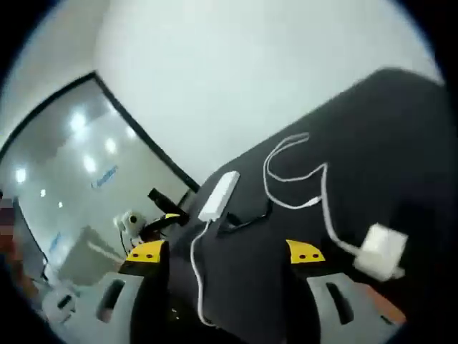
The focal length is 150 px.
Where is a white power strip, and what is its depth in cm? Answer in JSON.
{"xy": [212, 211], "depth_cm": 44.3}
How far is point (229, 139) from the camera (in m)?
0.777
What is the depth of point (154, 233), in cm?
39.9
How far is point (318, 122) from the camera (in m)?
0.405
